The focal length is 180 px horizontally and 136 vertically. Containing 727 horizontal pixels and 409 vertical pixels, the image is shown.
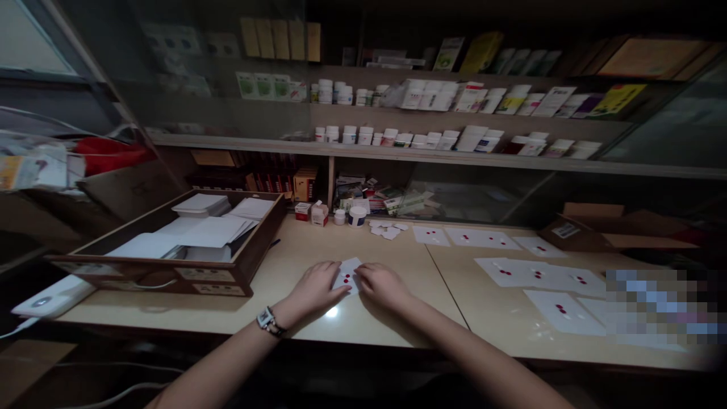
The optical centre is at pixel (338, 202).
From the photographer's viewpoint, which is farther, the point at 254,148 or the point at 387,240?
the point at 387,240

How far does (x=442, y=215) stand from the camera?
2.169ft

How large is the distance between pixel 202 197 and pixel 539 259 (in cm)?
104.1

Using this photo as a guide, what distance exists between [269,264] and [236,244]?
4.28 inches

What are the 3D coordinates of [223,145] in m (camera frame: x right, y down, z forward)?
(-0.305, -0.202, 0.476)

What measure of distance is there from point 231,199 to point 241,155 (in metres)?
0.23

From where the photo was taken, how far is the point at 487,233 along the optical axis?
0.61 m

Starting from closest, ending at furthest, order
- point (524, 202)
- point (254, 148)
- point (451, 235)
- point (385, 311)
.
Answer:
1. point (385, 311)
2. point (254, 148)
3. point (451, 235)
4. point (524, 202)

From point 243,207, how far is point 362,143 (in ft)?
1.41

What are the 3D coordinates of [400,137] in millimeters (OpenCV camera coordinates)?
(162, -225, 468)

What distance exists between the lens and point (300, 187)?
0.68 metres

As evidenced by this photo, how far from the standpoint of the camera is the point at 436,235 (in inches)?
22.91

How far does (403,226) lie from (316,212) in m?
0.30

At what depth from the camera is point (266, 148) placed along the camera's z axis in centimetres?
47.4

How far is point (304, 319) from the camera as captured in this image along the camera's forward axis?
1.024 feet

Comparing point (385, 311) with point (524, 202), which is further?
point (524, 202)

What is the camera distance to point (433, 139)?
0.48 m

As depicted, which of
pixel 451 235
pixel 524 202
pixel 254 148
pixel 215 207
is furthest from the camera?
pixel 524 202

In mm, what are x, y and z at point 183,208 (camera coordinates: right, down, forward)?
(-443, 22, 514)

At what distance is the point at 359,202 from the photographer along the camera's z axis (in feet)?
2.18

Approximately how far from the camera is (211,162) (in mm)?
628

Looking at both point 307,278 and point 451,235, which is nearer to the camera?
point 307,278

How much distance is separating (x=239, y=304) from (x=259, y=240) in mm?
164
